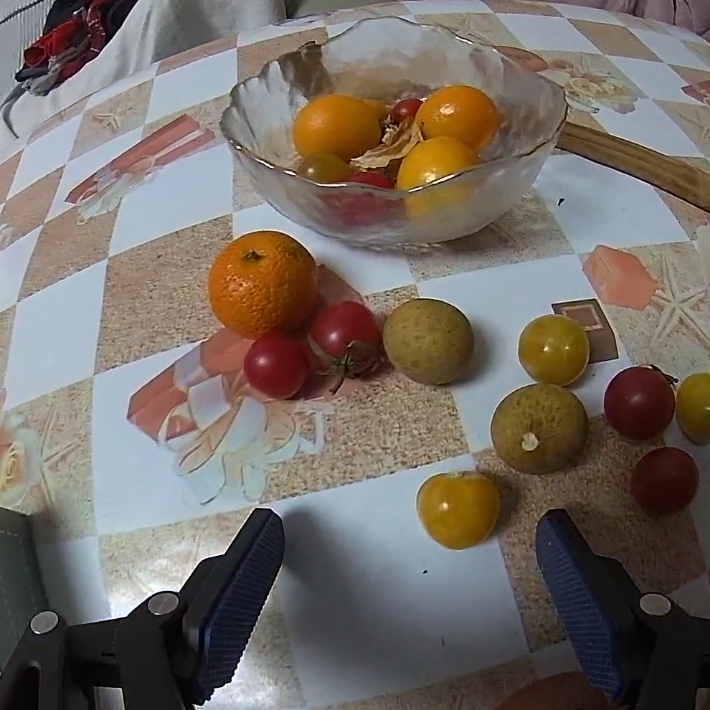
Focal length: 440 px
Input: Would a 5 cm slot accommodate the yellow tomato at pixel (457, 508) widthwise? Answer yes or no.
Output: Yes
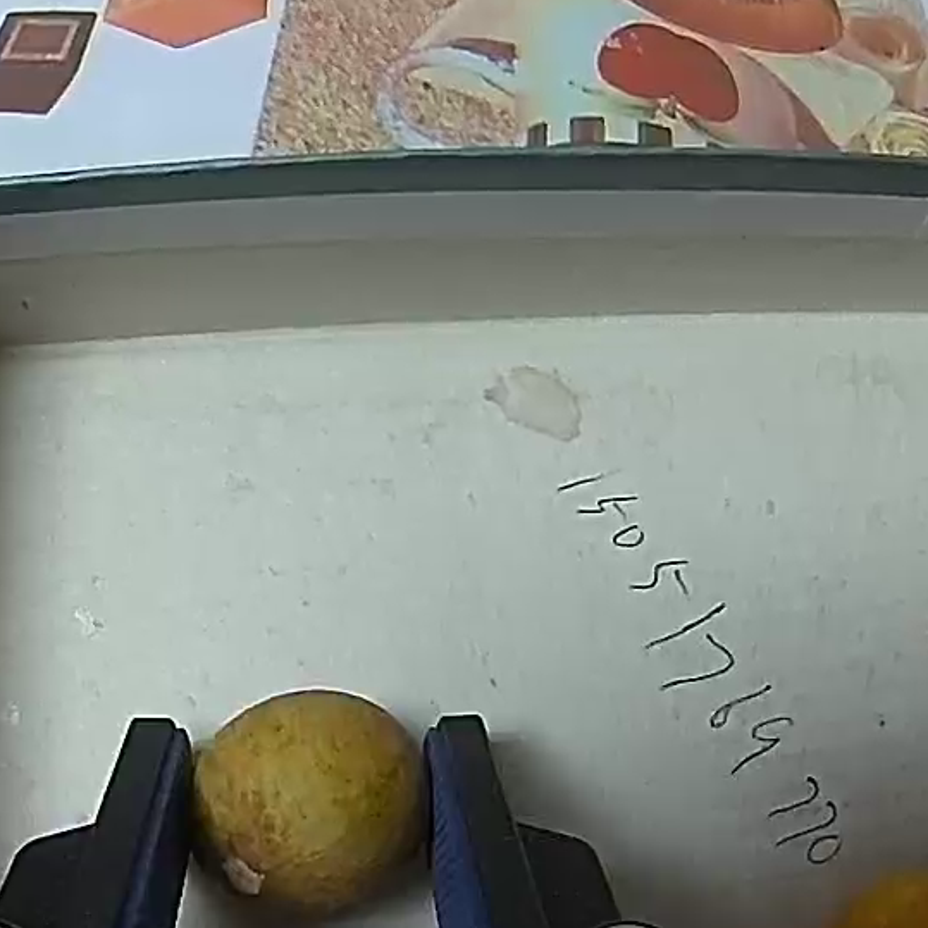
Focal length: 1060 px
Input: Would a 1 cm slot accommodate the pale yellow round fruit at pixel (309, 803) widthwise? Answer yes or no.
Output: No
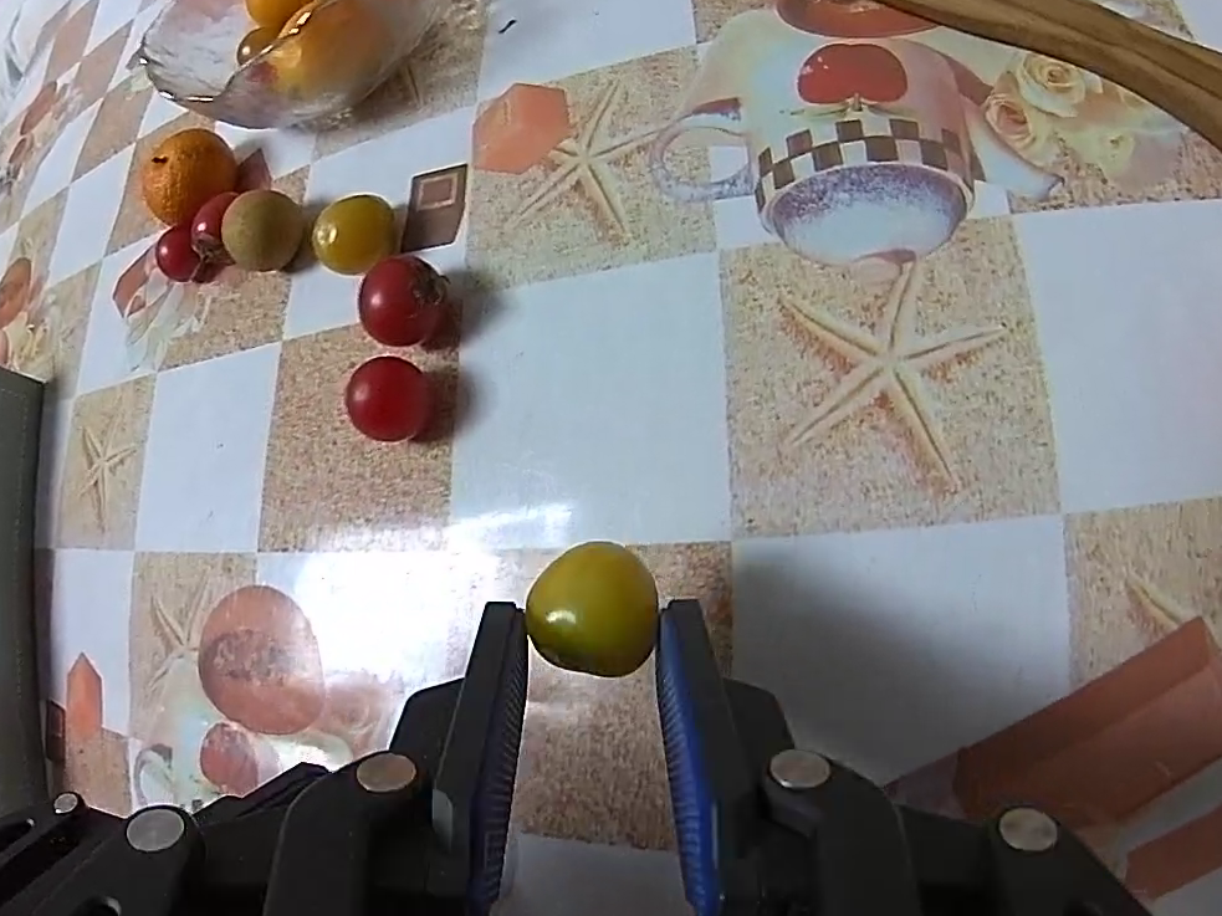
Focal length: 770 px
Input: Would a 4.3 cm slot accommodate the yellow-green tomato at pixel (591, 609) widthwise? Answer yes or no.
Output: Yes
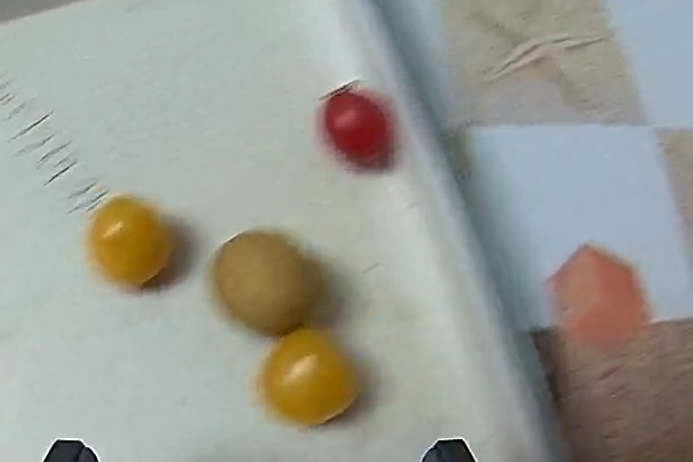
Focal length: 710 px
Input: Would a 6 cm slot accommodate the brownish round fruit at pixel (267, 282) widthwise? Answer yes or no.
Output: Yes
